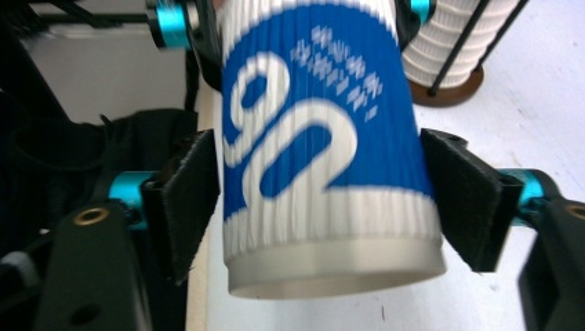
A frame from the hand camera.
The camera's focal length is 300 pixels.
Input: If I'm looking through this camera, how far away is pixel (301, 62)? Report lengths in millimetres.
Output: 95 mm.
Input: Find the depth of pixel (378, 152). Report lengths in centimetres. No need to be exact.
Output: 7 cm.
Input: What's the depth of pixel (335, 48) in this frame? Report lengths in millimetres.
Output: 97 mm.
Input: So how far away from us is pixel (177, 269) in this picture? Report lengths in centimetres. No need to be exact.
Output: 8 cm.
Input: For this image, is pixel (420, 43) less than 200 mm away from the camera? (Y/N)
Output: N.
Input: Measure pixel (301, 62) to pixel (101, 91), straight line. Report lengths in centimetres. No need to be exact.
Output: 133 cm.
